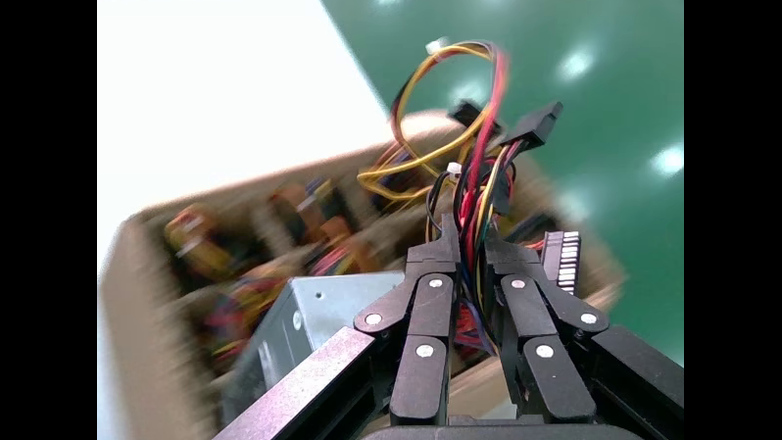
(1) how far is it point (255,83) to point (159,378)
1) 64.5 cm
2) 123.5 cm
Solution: 1
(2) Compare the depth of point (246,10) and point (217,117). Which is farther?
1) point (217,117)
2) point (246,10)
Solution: 2
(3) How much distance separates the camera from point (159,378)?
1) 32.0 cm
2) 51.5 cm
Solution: 1
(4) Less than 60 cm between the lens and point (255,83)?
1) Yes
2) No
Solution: 2
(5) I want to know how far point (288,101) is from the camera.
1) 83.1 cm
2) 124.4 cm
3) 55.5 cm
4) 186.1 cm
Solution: 1
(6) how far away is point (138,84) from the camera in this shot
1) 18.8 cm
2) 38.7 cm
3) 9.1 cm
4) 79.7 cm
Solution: 4
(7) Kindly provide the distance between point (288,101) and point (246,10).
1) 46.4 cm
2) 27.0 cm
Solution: 2
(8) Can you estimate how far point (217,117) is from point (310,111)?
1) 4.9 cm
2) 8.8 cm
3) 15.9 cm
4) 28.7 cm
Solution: 3
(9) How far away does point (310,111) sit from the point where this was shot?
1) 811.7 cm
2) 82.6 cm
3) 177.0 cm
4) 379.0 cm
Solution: 2
